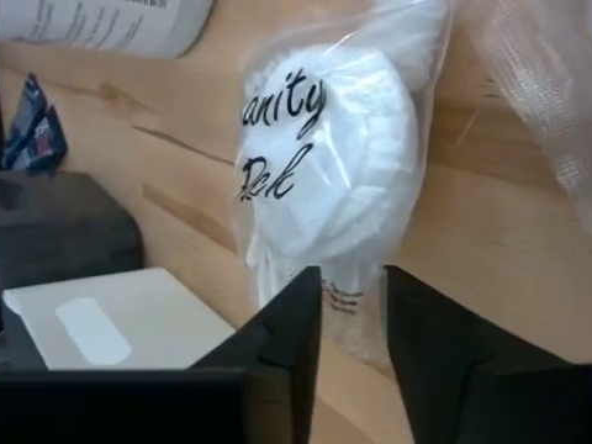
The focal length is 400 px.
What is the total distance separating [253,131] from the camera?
0.122 meters

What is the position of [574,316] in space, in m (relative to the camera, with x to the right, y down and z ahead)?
(0.070, 0.024, 0.097)

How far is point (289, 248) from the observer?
110mm

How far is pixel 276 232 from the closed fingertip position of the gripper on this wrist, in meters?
0.027

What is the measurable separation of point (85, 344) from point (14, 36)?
12.8 centimetres

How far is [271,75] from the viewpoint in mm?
118

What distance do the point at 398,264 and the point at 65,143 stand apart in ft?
1.134

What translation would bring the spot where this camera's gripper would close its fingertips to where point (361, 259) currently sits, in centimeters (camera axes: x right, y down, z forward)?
(0.0, -0.9, -0.9)

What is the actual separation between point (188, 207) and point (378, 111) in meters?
0.159

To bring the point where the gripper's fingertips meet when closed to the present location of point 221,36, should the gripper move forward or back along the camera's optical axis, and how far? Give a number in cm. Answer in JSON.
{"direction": "forward", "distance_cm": 7.2}

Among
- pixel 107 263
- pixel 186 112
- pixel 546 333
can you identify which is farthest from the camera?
pixel 107 263

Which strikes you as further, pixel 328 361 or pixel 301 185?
pixel 328 361

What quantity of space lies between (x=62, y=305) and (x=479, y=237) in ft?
0.647

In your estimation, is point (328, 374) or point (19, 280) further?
point (19, 280)

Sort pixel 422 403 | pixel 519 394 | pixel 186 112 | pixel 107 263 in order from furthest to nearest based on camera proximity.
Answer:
1. pixel 107 263
2. pixel 186 112
3. pixel 422 403
4. pixel 519 394

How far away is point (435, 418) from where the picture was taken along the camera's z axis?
0.071 meters

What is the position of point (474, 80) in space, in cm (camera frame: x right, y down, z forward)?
(4.8, -3.8, 10.5)

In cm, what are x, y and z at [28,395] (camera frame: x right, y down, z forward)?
(-2.2, 1.5, 3.5)

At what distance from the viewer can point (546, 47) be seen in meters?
0.091

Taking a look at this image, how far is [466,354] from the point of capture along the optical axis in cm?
6.1

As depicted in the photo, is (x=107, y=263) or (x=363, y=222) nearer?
(x=363, y=222)

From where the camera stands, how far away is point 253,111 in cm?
12.3

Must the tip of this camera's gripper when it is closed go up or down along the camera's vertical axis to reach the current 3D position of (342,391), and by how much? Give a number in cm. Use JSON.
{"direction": "down", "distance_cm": 5.2}

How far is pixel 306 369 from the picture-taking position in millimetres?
71

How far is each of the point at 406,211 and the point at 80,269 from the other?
0.227 meters

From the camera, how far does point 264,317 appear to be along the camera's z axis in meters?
0.075

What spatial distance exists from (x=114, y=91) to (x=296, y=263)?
8.95 inches
